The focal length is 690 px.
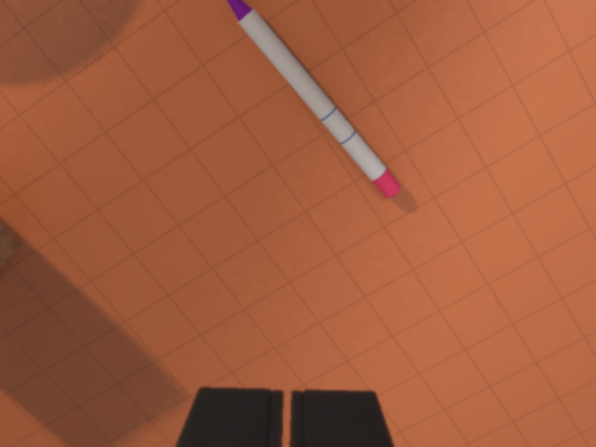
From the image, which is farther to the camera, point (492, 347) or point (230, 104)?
point (492, 347)

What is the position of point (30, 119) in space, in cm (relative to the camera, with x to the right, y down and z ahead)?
(-13.1, -5.1, 33.7)

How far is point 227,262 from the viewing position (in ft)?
1.200

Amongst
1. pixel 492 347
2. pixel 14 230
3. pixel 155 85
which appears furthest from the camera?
pixel 492 347

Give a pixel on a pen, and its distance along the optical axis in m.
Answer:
(314, 97), 0.322 m

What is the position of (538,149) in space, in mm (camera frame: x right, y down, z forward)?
(119, -37, 341)

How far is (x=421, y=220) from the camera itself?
1.168 ft

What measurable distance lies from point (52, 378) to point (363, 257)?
0.625ft

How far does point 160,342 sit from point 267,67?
16.4cm

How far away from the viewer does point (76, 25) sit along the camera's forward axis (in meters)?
0.320

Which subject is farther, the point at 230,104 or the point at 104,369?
the point at 104,369

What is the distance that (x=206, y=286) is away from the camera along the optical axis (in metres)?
0.371

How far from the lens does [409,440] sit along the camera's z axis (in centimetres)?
41.0

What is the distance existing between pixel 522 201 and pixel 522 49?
0.077 meters

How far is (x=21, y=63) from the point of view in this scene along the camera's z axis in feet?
1.073

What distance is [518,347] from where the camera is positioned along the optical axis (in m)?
0.385

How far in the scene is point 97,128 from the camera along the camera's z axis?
339mm

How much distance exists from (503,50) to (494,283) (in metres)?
0.123
